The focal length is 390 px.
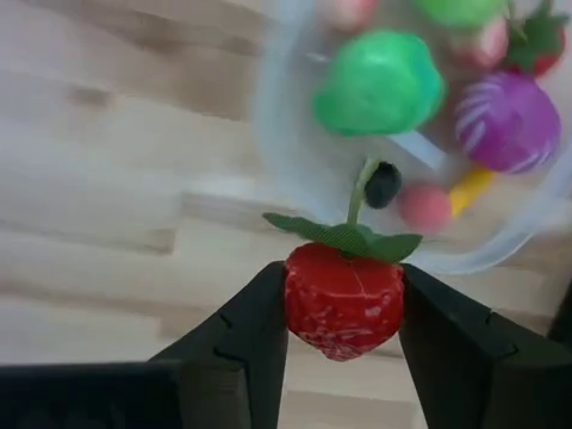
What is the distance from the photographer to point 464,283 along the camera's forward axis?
265 mm

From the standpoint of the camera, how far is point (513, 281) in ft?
0.880

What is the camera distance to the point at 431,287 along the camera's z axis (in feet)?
0.279

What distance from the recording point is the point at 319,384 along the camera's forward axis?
28.0 centimetres

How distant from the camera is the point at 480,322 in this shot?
0.223 ft

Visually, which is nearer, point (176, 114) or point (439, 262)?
point (176, 114)

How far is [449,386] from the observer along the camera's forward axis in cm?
7.1

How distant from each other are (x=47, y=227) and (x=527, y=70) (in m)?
0.286

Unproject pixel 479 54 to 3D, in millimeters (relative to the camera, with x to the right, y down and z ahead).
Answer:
(102, -84, 196)

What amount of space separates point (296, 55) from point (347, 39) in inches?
1.20

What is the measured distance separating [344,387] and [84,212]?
0.698 ft

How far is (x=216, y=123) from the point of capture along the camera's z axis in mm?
225

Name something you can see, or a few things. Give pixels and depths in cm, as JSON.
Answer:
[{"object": "small red strawberry", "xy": [343, 296], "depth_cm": 8.6}]

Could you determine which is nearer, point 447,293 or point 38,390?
point 38,390

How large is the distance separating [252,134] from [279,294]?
0.519 feet

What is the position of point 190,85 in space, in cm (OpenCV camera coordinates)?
(-5.3, -7.2, 21.9)

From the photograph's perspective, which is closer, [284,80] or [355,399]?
[284,80]

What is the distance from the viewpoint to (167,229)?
0.241 metres
